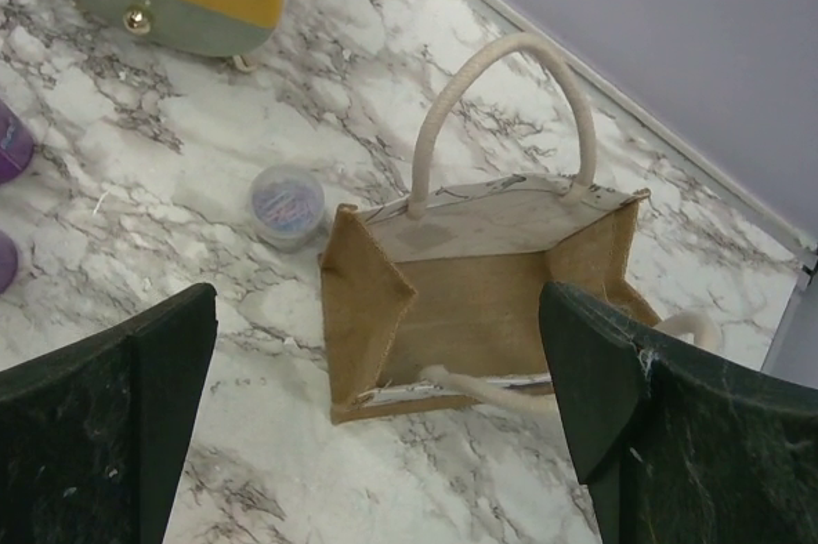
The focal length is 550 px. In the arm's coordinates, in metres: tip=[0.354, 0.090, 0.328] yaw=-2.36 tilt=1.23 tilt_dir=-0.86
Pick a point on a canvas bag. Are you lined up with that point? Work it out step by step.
Canvas bag: pixel (433, 278)
Spot straight below the gripper: (308, 376)
Error right in the picture ~ 0.104 m
Error up in the picture ~ 0.085 m
Picture right, in the arm's axes = (cos(yaw), sin(yaw)) = (cos(-2.36), sin(-2.36)) = (-0.710, -0.704)
Picture up, in the arm's axes = (-sin(yaw), cos(yaw)) = (0.704, -0.710)
Move = error right * picture right + error up * picture up = 0.104 * (-0.710, -0.704) + 0.085 * (0.704, -0.710) = (-0.014, -0.134) m
Target = tip + move = (0.354, 0.090) + (-0.014, -0.134) = (0.340, -0.044) m
Distance to move = sqrt((-0.014)**2 + (-0.134)**2) = 0.135 m
Lined up (within 0.02 m)? 0.135 >= 0.02, so no
